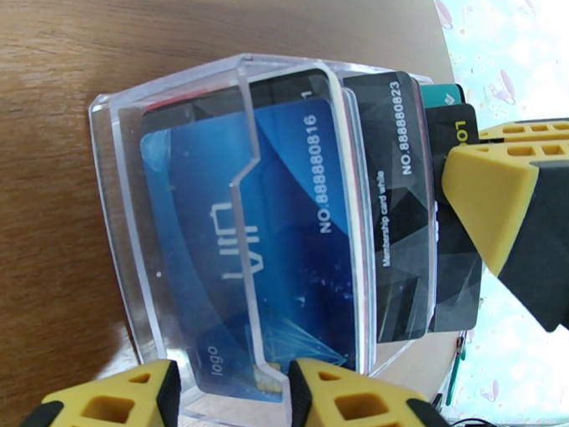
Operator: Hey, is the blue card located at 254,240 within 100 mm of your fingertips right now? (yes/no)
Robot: yes
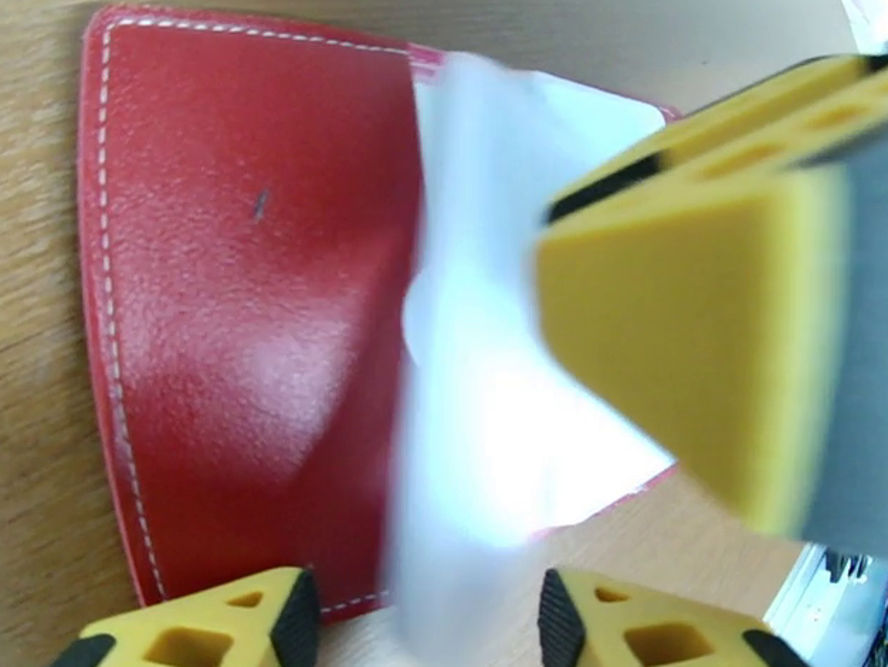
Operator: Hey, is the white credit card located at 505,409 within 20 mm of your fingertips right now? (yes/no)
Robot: no
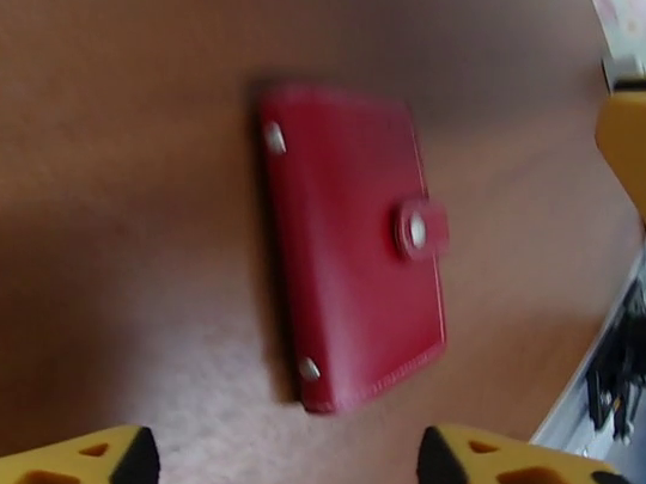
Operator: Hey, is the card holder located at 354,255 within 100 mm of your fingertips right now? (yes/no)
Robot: yes
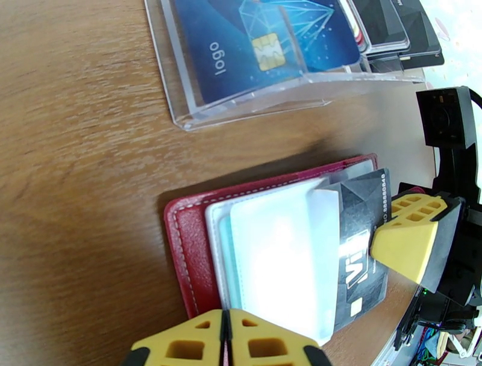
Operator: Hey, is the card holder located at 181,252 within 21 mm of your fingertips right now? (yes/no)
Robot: no
